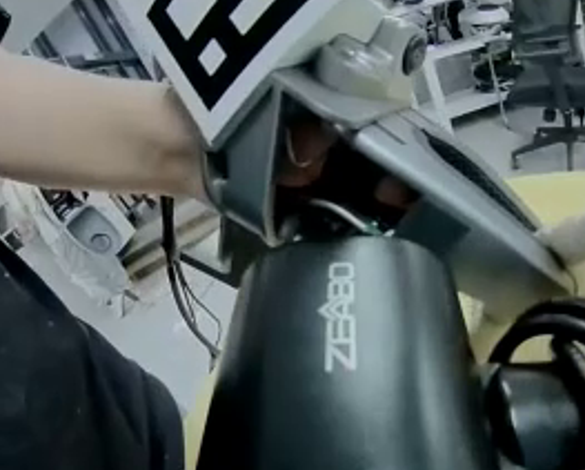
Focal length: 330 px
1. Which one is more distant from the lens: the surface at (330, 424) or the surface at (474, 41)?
The surface at (474, 41)
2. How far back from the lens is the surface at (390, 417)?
0.076 m
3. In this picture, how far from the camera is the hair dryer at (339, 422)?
0.077 m
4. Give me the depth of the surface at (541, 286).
0.114 m
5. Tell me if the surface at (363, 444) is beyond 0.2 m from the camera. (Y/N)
N
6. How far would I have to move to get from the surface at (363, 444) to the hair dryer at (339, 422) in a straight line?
0.009 m
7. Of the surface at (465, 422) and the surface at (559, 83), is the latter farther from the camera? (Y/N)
Y
